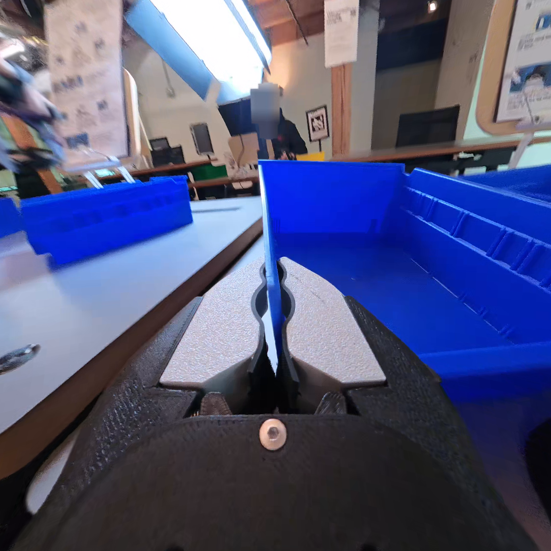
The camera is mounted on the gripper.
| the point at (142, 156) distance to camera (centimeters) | 243 |
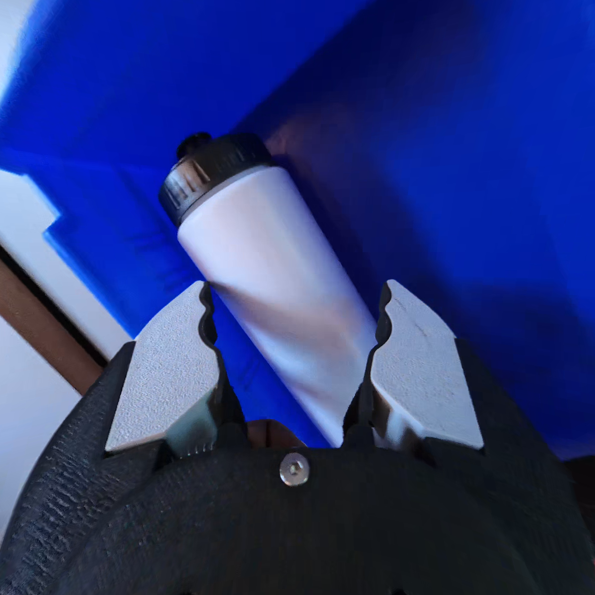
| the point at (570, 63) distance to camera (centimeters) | 12 |
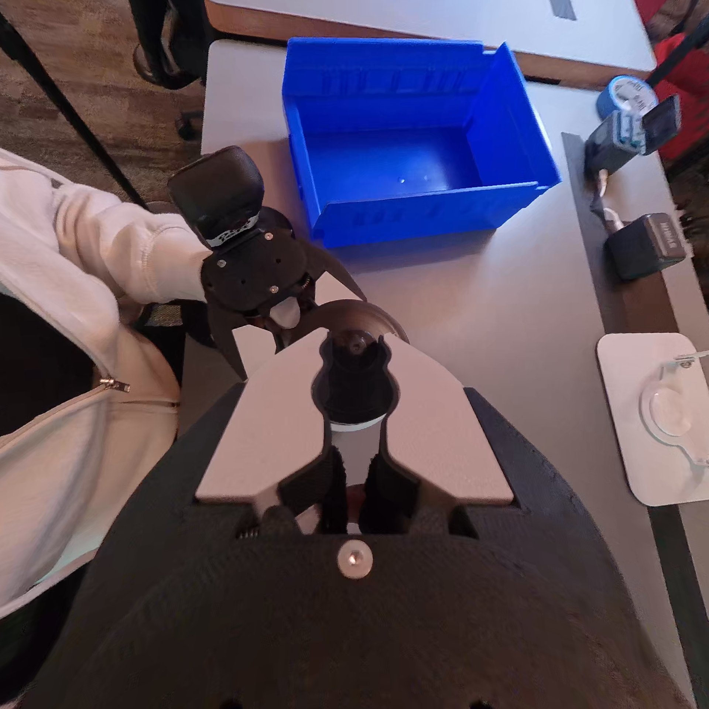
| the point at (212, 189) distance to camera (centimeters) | 14 |
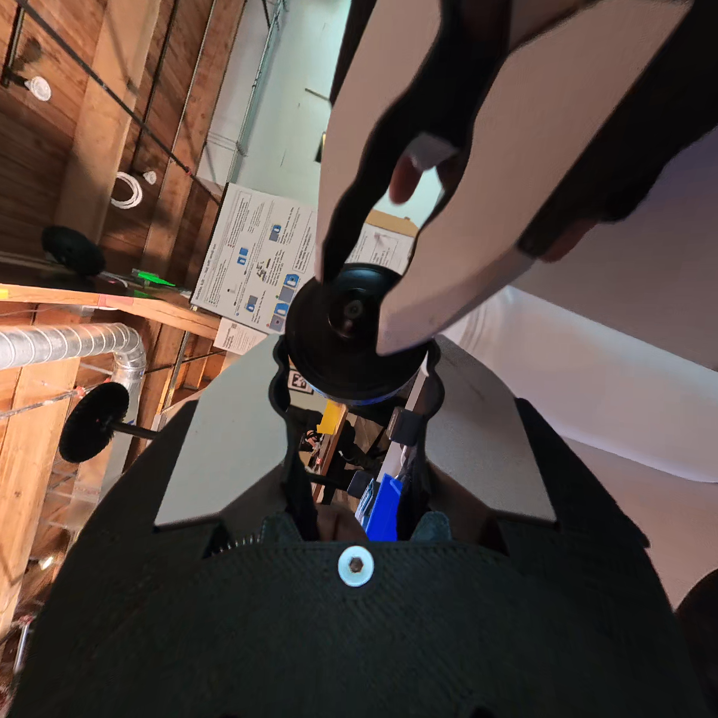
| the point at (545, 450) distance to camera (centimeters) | 7 |
